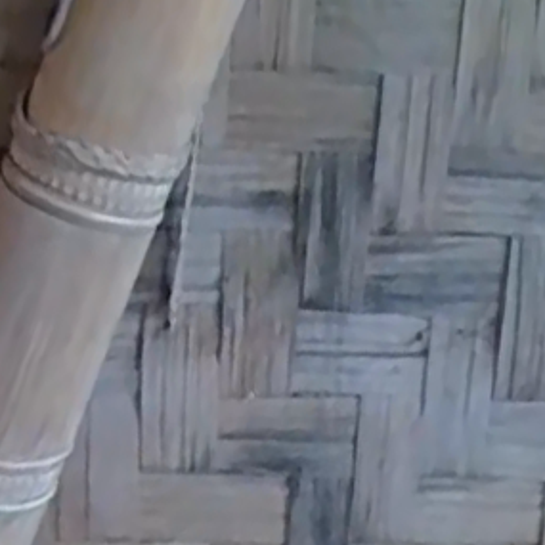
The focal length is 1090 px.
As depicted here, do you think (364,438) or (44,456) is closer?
(44,456)

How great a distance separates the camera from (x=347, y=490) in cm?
62.0

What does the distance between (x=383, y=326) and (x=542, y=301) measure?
0.087 m

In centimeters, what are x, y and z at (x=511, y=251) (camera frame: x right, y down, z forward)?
(12.7, -1.1, 57.7)

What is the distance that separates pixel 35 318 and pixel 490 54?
0.259 metres

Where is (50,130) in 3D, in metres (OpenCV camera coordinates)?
(-0.097, -0.062, 0.479)

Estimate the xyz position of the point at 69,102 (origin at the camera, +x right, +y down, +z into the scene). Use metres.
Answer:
(-0.087, -0.073, 0.470)

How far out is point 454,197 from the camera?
0.567 m

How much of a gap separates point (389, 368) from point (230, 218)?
0.400 ft

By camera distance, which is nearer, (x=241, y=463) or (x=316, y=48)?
(x=316, y=48)

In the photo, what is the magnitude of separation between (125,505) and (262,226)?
180mm

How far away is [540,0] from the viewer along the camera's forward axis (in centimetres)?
53.7

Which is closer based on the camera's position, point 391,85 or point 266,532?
point 391,85

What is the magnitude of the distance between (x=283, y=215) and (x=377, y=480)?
0.163 meters

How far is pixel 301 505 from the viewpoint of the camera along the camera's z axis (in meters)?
0.622

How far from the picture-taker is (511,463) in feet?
2.022

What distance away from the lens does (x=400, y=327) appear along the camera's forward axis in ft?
1.952

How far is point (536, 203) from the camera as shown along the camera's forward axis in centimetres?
56.8

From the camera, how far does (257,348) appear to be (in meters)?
0.595

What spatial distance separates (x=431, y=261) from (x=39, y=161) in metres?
0.217

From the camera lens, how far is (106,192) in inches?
18.94
